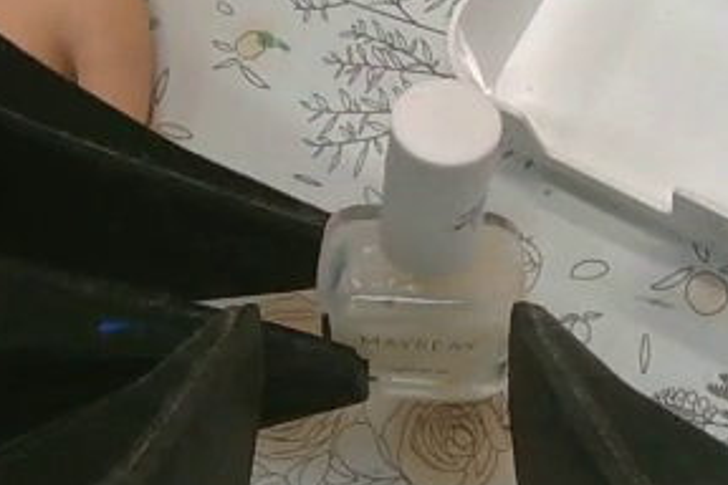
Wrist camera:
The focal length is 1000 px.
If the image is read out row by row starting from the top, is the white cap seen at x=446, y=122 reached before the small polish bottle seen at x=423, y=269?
yes
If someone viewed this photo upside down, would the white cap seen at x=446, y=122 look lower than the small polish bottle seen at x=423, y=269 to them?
yes
